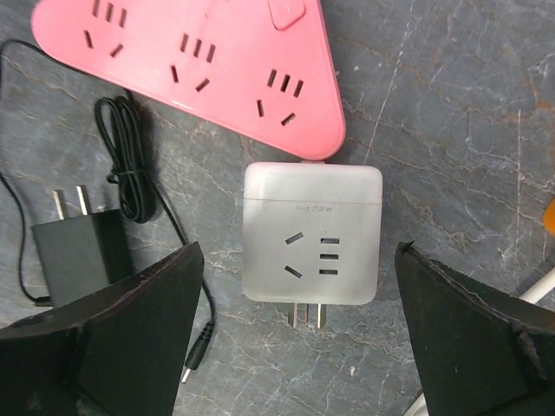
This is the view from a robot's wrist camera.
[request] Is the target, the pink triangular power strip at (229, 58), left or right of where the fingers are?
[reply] left
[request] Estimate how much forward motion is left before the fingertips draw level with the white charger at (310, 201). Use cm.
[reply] 1.5
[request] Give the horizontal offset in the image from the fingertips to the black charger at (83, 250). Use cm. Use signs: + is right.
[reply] -10.5
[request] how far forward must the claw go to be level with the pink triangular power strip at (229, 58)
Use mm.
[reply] 74
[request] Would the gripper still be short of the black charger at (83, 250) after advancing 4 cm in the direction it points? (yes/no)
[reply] No
